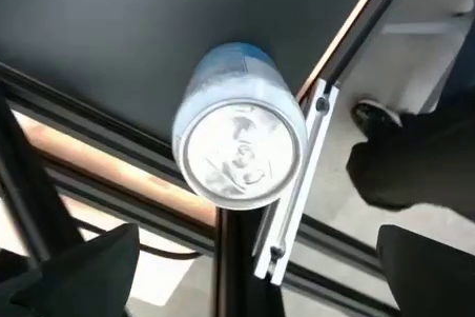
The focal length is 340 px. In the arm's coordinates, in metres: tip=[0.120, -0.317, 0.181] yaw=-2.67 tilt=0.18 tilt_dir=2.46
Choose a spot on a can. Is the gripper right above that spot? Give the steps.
Can: at (239, 125)
Spot straight below the gripper: (245, 181)
Error right in the picture ≈ -0.002 m
Error up in the picture ≈ 0.024 m
Picture right, in the arm's axes = (cos(yaw), sin(yaw)) = (cos(-2.67), sin(-2.67)) = (-0.891, -0.454)
Picture up, in the arm's axes = (-sin(yaw), cos(yaw)) = (0.454, -0.891)
Move = error right × picture right + error up × picture up = -0.002 × (-0.891, -0.454) + 0.024 × (0.454, -0.891) = (0.013, -0.020) m
Target = tip + move = (0.120, -0.317) + (0.013, -0.020) = (0.133, -0.337) m
Length of the move = √(0.013² + (-0.020)²) = 0.024 m
Lined up (within 0.02 m)? 0.024 ≥ 0.02, so no
